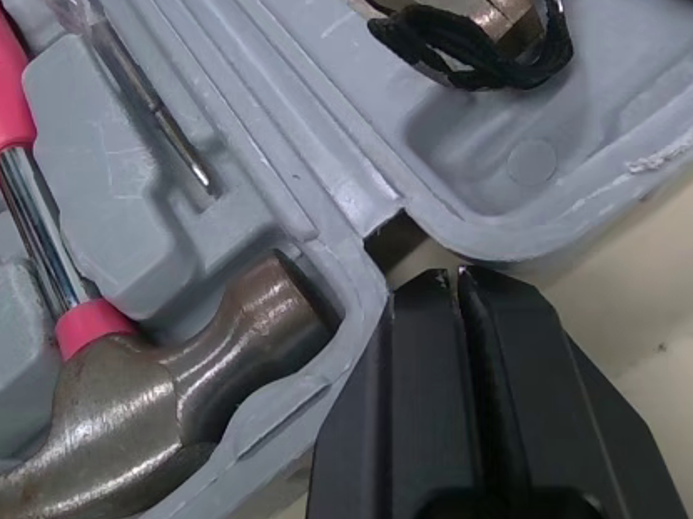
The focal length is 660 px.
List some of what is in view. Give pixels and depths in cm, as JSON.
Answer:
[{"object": "hammer", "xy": [171, 411], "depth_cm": 10.0}]

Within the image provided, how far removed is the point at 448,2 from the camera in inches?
4.10

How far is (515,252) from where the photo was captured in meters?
0.085

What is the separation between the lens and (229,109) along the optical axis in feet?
0.367

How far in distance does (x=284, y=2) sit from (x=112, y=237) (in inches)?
2.05

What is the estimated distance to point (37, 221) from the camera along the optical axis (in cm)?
12.6

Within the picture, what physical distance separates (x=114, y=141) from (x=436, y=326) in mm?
75

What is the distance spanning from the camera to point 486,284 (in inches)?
3.46

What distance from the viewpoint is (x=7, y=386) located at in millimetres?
116

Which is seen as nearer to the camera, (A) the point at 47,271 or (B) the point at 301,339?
(B) the point at 301,339

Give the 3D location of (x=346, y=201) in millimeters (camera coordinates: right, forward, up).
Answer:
(0, 99, 9)

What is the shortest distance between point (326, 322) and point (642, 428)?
4.6cm

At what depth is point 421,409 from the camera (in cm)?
6.5

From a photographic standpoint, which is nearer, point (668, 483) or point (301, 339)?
point (668, 483)

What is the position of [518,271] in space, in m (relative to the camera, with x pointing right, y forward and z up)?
(0.024, 0.091, -0.002)

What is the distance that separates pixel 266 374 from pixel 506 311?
0.122 feet

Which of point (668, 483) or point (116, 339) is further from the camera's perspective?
point (116, 339)

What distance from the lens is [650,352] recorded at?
9.2 cm
